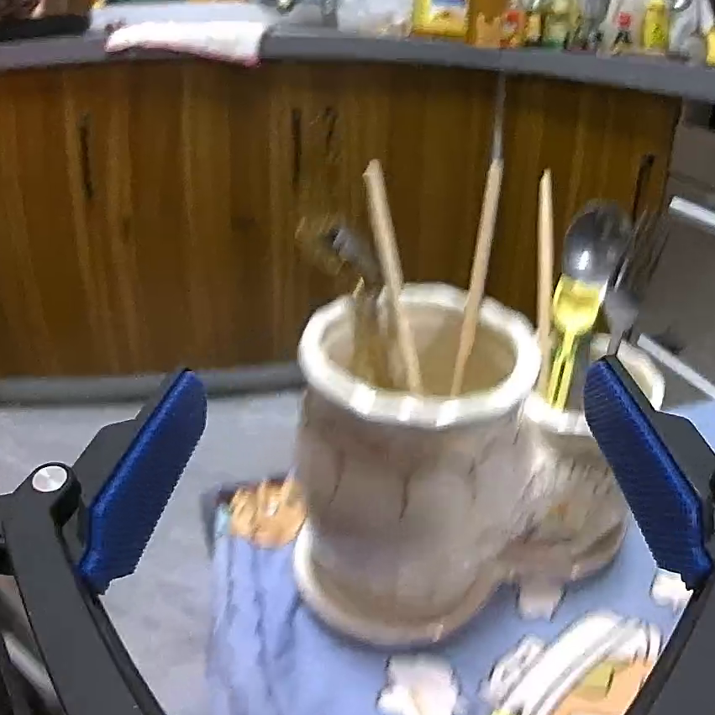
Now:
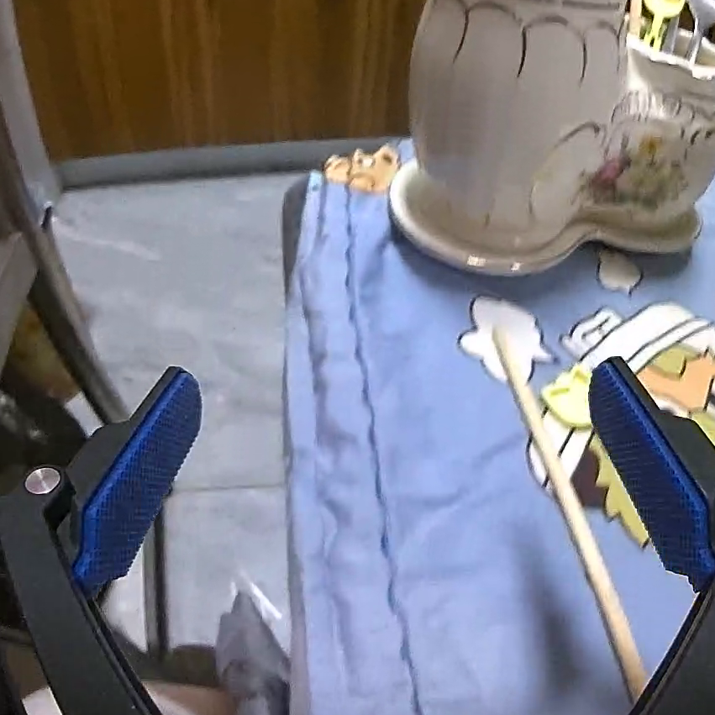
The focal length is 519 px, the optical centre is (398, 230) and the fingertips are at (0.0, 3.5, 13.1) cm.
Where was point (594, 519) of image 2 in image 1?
out of view
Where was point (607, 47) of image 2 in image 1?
[500, 467]
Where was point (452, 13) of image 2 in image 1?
[326, 453]
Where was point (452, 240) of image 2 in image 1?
[360, 613]
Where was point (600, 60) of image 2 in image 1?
[493, 478]
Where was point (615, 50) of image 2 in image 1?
[511, 457]
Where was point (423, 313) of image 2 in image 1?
[338, 679]
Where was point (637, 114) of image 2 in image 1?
[542, 494]
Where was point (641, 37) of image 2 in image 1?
[550, 366]
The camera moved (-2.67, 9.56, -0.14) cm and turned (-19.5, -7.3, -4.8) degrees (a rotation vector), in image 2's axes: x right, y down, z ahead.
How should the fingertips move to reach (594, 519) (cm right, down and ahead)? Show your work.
Match in image 1: out of view, so can't triangulate
Estimated depth: about 15.7 cm
Right of the camera: about 7.1 cm
Down from the camera: about 10.5 cm
From the fingertips = (right, down, depth) - fingertips = (7.1, 10.5, 15.7) - (0.0, 3.5, 13.1) = (7.1, 7.0, 2.6) cm
Between the fingers? no
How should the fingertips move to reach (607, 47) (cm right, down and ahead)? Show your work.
Match in image 1: (500, 467)
Lens distortion: too large to triangulate
Estimated depth: about 17.7 cm
Right of the camera: about 8.0 cm
Down from the camera: about -6.9 cm
From the fingertips = (right, down, depth) - fingertips = (8.0, -6.9, 17.7) - (0.0, 3.5, 13.1) = (8.0, -10.4, 4.6) cm
Between the fingers? no
